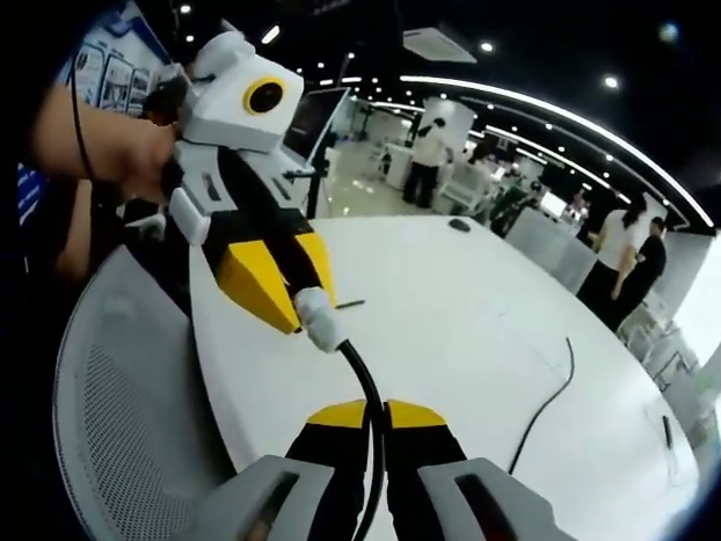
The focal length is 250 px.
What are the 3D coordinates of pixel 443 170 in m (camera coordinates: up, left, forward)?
(1.451, -1.180, 3.197)

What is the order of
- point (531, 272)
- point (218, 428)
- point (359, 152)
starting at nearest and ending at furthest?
point (218, 428) < point (531, 272) < point (359, 152)

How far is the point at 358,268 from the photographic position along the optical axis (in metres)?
0.53

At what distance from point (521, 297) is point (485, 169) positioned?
259.3 cm

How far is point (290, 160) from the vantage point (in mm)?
634

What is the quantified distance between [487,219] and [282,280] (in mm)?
3131

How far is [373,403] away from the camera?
100 mm

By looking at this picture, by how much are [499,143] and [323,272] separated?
3779 mm

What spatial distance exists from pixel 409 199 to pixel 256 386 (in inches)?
145.70

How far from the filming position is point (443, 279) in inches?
22.51

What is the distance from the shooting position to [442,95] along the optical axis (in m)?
4.26

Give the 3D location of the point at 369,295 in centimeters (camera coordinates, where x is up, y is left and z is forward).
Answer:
(-4.8, -1.6, 45.8)

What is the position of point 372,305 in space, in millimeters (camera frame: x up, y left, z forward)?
(-62, -22, 438)

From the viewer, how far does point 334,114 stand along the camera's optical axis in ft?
1.67

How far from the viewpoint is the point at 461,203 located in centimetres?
279.8

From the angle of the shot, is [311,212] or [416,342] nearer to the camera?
[416,342]

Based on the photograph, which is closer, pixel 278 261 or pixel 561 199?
pixel 278 261

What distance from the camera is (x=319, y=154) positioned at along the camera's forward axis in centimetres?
69.8

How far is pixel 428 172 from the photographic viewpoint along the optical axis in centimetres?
328.7

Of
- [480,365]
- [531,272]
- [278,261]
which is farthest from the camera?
[531,272]

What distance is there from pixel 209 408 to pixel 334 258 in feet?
1.28

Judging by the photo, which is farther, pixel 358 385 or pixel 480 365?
pixel 480 365

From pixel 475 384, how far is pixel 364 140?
5587mm
